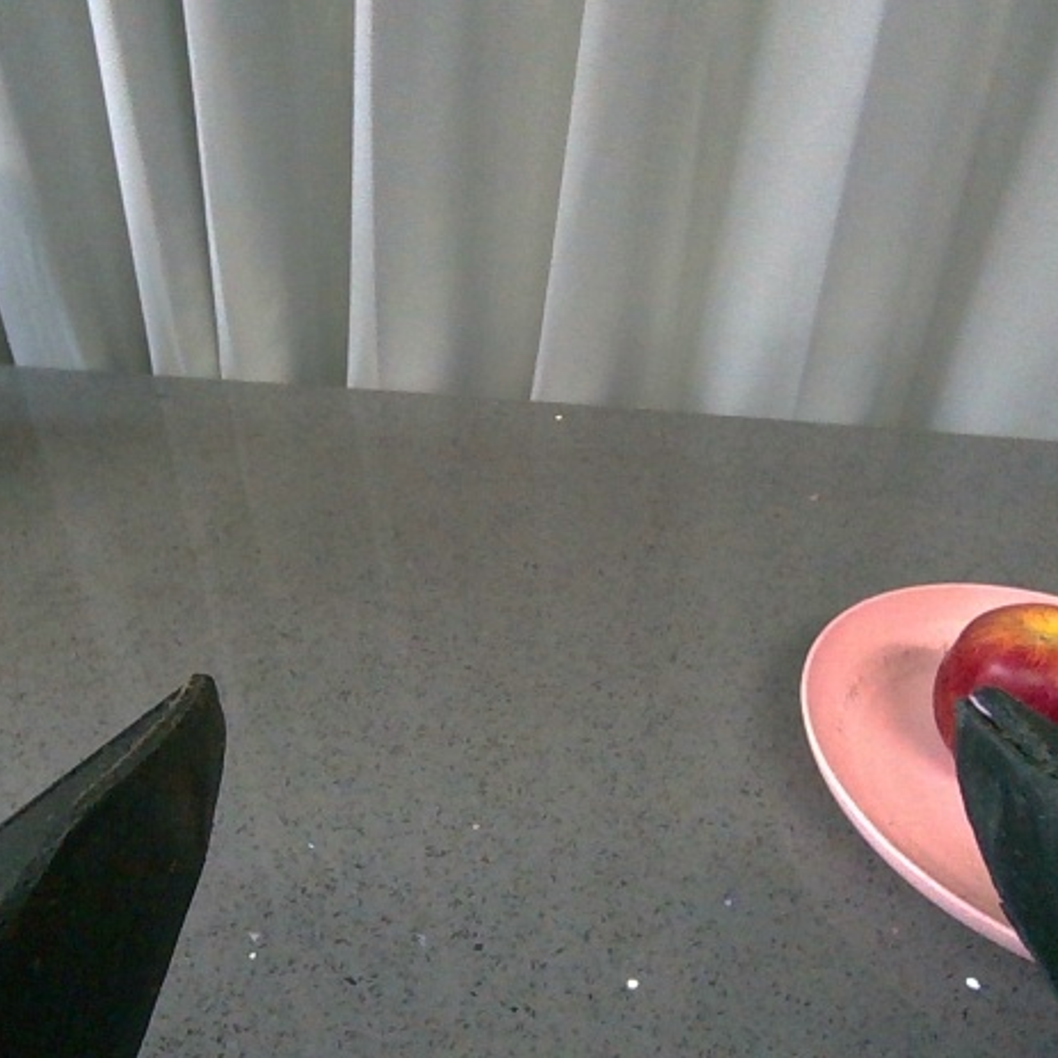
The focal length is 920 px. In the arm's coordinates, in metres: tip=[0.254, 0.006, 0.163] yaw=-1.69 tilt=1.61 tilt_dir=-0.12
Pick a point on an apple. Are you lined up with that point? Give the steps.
Apple: at (1047, 670)
Where the gripper would land if lowered vertically: below the picture
Error right in the picture ≈ 0.218 m
Error up in the picture ≈ 0.213 m
Picture right, in the arm's axes = (cos(yaw), sin(yaw)) = (cos(-1.69), sin(-1.69)) = (-0.119, -0.993)
Picture up, in the arm's axes = (-sin(yaw), cos(yaw)) = (0.993, -0.119)
Move = error right × picture right + error up × picture up = 0.218 × (-0.119, -0.993) + 0.213 × (0.993, -0.119) = (0.186, -0.242) m
Target = tip + move = (0.254, 0.006) + (0.186, -0.242) = (0.440, -0.236) m
Length of the move = √(0.186² + (-0.242)²) = 0.305 m
Lined up (within 0.02 m)? 0.305 ≥ 0.02, so no
